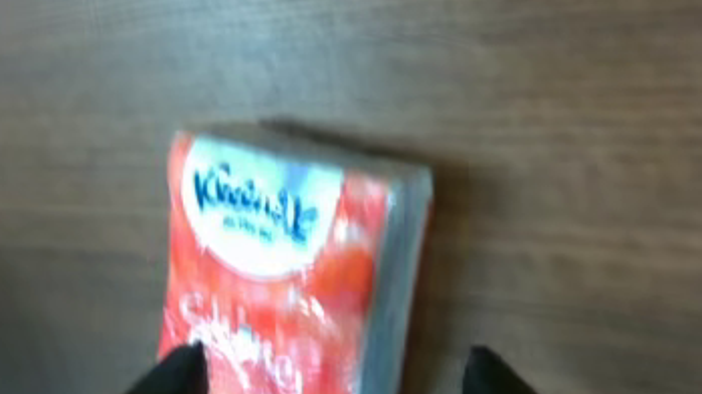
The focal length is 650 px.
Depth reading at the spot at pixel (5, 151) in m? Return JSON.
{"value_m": 0.202}
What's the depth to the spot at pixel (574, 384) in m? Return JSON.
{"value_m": 0.139}
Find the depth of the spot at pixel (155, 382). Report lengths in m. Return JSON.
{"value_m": 0.080}
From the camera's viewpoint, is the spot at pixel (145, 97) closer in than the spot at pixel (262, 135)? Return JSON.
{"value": false}
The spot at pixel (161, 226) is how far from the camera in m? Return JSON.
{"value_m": 0.179}
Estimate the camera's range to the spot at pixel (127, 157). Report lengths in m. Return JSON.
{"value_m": 0.181}
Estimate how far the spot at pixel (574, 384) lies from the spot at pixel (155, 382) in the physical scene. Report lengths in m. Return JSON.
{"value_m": 0.093}
